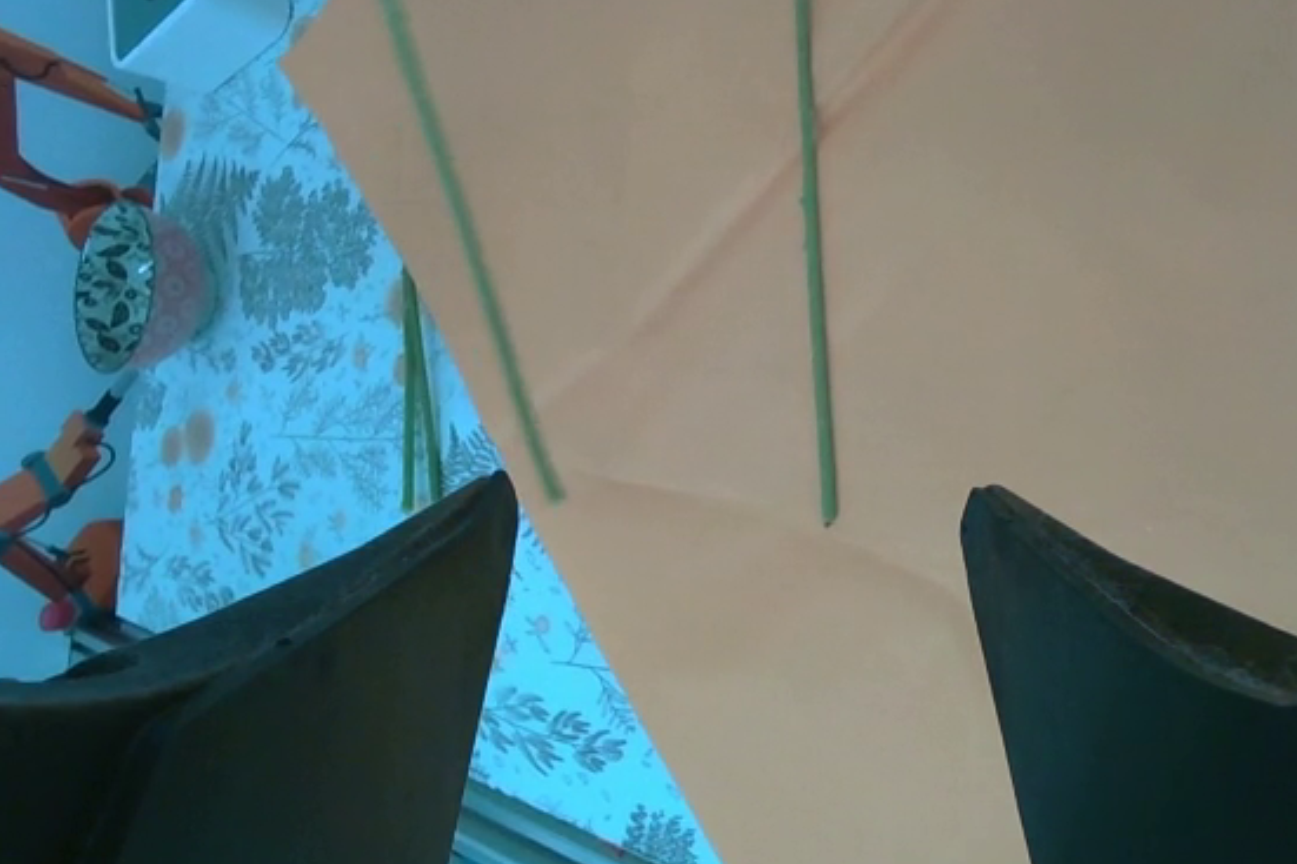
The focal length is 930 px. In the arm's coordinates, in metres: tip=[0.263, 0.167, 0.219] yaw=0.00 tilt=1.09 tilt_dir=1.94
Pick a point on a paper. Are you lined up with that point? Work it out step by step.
Paper: pixel (1156, 151)
Going straight down, the gripper lands at: (1082, 492)
Offset right in the image ≈ 0.029 m
Offset up in the image ≈ 0.114 m
Image right, in the arm's axes = (cos(yaw), sin(yaw)) = (cos(0.00), sin(0.00)) = (1.000, 0.000)
Image up, in the arm's axes = (-sin(yaw), cos(yaw)) = (0.000, 1.000)
Move = offset right × image right + offset up × image up = 0.029 × (1.000, 0.000) + 0.114 × (0.000, 1.000) = (0.029, 0.114) m
Goal = tip + move = (0.263, 0.167) + (0.029, 0.114) = (0.292, 0.281) m
Distance to move = √(0.029² + 0.114²) = 0.118 m
Lined up (within 0.02 m)? 0.118 ≥ 0.02, so no
